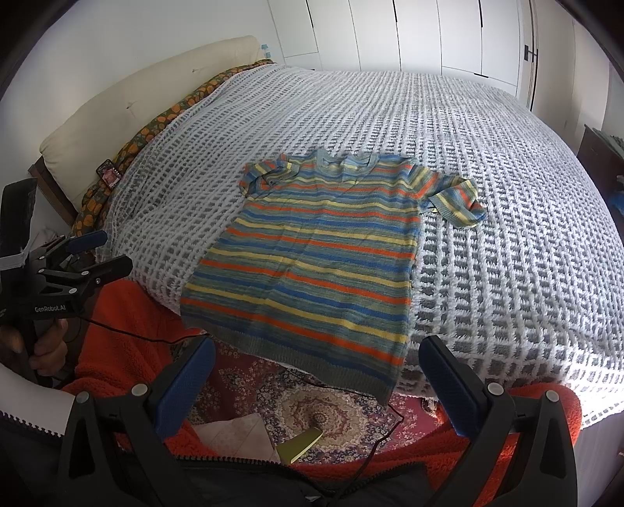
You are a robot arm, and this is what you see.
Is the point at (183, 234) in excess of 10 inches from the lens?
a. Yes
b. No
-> a.
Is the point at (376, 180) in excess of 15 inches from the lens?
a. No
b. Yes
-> b.
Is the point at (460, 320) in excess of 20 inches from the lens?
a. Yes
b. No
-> b.
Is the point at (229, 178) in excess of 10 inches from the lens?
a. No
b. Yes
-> b.
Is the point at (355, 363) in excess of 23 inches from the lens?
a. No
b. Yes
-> a.
